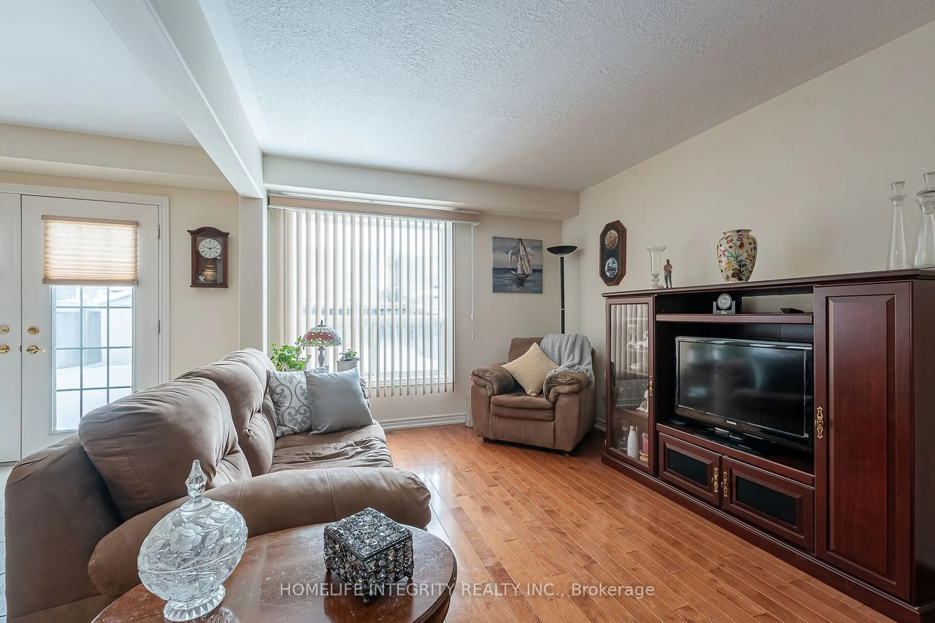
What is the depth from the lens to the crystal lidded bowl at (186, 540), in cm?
85.4
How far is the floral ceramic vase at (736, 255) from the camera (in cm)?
250.4
